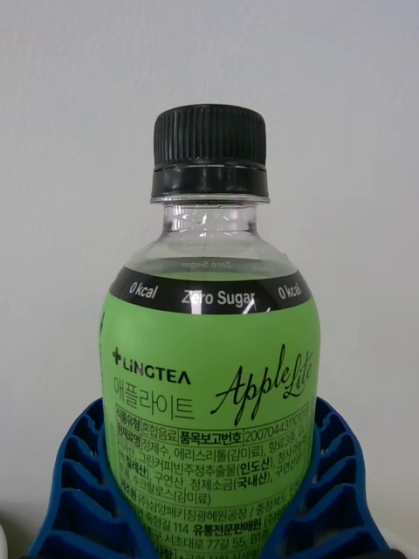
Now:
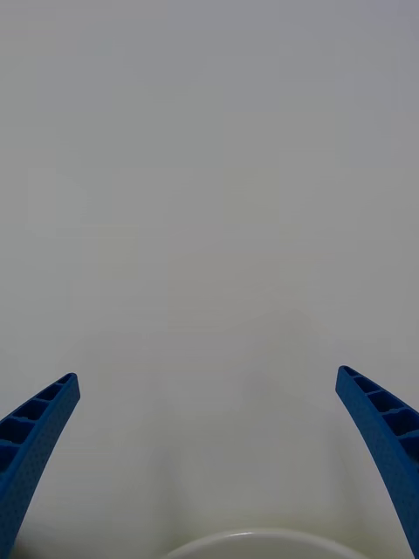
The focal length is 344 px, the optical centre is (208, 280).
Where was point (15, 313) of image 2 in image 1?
out of view
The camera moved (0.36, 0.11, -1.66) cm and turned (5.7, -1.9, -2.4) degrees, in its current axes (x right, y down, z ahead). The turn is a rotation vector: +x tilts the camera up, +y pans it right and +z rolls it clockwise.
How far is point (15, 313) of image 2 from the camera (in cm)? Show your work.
Match in image 1: out of view, so can't triangulate
Depth by eye ≈ 22.9 cm
